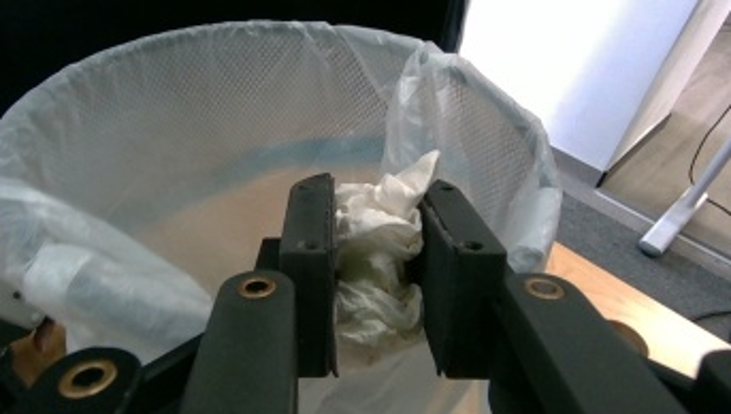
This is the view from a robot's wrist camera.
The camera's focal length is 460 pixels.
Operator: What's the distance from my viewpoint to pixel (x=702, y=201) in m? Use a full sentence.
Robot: From the look of it, pixel (x=702, y=201) is 1.73 meters from the camera.
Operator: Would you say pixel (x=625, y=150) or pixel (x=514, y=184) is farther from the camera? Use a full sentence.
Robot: As for pixel (x=625, y=150) and pixel (x=514, y=184), the farther away is pixel (x=625, y=150).
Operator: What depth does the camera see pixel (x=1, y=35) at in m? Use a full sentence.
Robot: From the look of it, pixel (x=1, y=35) is 0.98 meters from the camera.
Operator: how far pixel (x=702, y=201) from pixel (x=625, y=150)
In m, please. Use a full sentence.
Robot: distance from pixel (x=702, y=201) to pixel (x=625, y=150) is roughly 0.30 meters
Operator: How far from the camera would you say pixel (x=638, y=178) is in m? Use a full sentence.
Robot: The camera sees pixel (x=638, y=178) at a depth of 1.85 meters.
